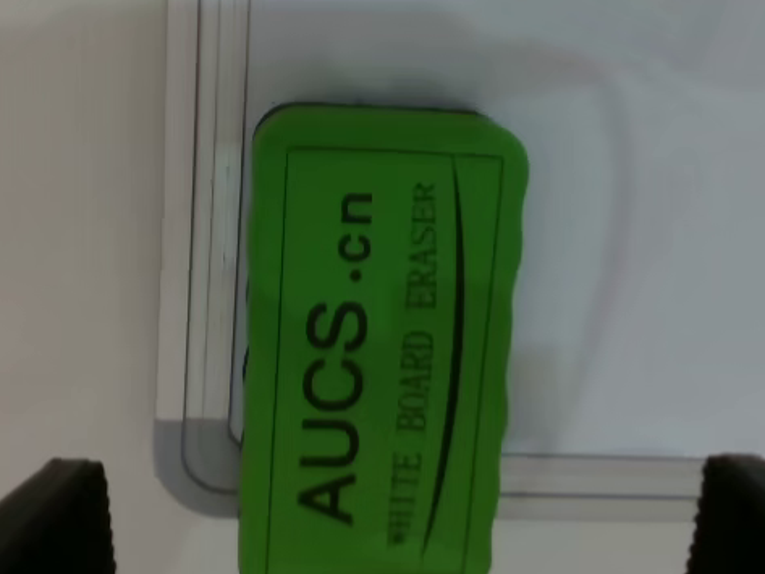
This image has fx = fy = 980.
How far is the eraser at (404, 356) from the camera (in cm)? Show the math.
Actual span ≈ 5.5 cm
Edges: (250, 350), (507, 361)
Apparent span = sqrt((507 - 250)^2 + (361 - 350)^2) = 257 px
Depth = focal length * actual span / apparent span = 980 * 5.5 / 257 = 21.0 cm
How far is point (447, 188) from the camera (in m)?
0.201
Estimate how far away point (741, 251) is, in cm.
24.3
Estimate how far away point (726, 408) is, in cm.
25.6
